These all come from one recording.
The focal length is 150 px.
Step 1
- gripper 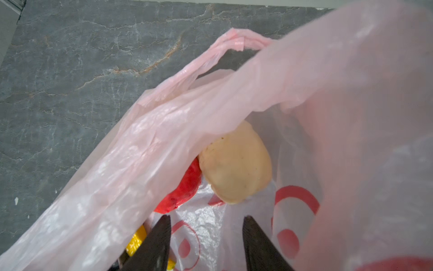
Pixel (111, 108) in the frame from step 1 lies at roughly 0.222 m from the camera.
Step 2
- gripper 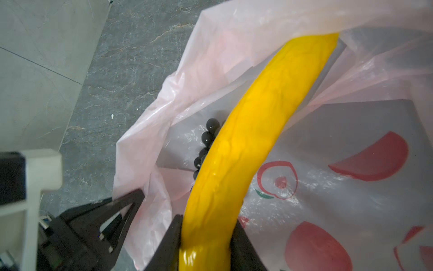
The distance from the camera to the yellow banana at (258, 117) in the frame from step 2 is 0.071 m.
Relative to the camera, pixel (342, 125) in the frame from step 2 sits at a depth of 0.193 m.
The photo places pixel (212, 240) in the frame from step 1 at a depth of 0.169 m.
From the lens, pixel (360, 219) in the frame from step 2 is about 0.173 m away.
